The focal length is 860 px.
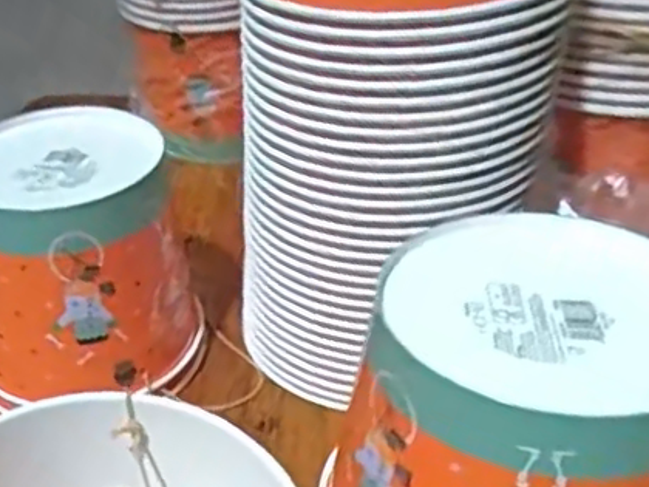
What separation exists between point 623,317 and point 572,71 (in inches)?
9.55

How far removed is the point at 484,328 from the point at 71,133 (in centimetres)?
28.8

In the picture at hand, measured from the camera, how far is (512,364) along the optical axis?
351 mm

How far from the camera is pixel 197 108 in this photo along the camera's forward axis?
774 mm

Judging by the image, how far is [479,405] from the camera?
330mm

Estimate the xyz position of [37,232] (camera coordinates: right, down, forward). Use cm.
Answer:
(-15.8, -0.7, 45.7)

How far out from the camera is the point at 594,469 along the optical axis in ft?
1.080

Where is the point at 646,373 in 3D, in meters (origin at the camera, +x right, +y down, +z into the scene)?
(0.110, 0.048, 0.342)

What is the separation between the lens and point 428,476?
35.3cm

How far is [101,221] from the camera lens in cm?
47.0

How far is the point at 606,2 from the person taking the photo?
55.4 cm

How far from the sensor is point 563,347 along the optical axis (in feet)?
1.189

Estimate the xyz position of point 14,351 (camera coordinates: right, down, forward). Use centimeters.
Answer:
(-18.8, 6.5, 49.6)

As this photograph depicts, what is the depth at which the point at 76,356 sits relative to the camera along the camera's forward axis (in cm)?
49.4
